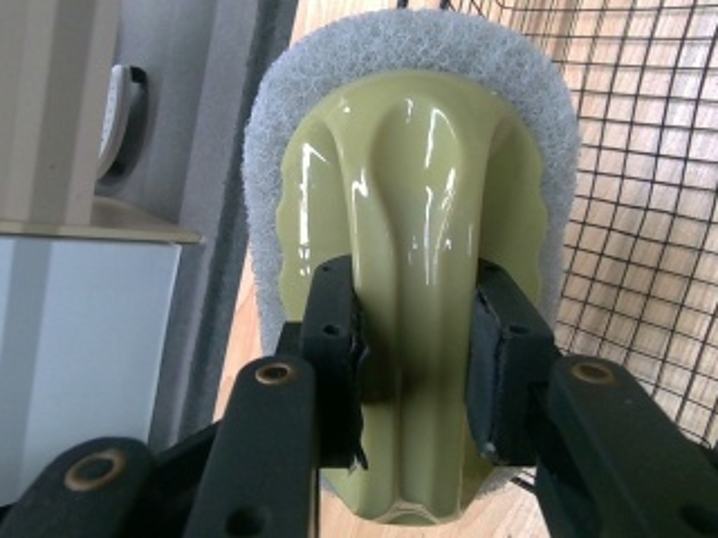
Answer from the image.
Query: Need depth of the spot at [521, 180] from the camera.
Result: 9.9 cm
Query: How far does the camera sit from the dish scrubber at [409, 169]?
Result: 8.6 cm
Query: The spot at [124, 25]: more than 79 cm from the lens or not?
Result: yep
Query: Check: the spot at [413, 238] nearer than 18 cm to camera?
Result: yep
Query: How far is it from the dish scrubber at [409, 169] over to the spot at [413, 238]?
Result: 1.2 cm
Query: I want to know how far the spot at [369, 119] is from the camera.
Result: 8.6 cm
